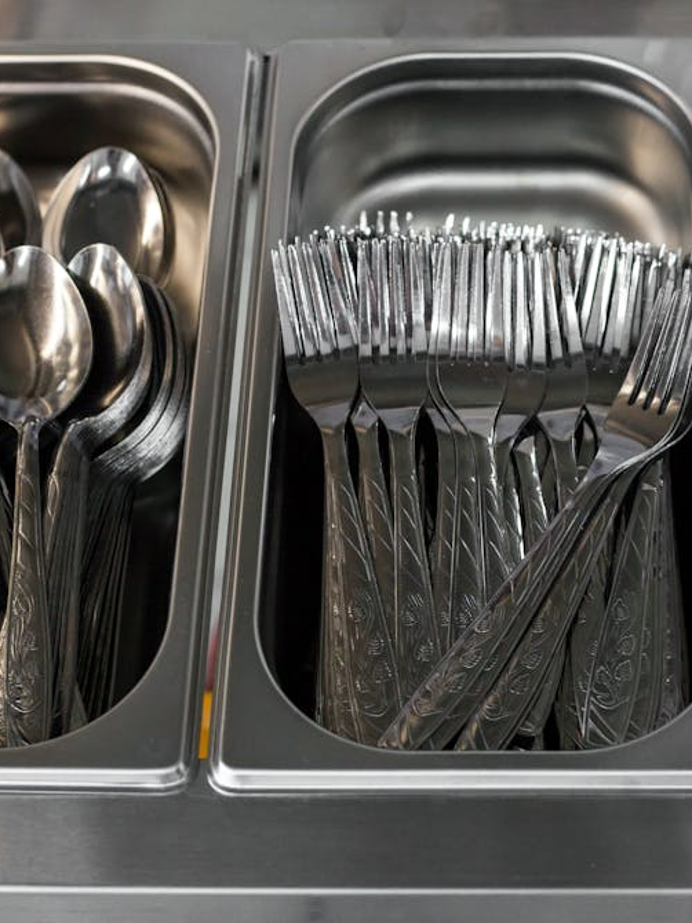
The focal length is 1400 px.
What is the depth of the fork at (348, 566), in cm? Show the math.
Opposite edges: (313, 234), (364, 743)
Real span across the line of sight ≈ 25.3 cm
Span in pixels = sqrt((364 - 313)^2 + (743 - 234)^2) = 512 px
Distance from the camera = focal length * real span / span in pixels = 1400 * 25.3 / 512 = 69.2 cm
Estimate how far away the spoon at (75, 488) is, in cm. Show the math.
Opposite edges: (115, 249), (66, 733)
Real span across the line of sight ≈ 25.2 cm
Span in pixels = sqrt((115 - 66)^2 + (733 - 249)^2) = 486 px
Distance from the camera = focal length * real span / span in pixels = 1400 * 25.2 / 486 = 72.6 cm
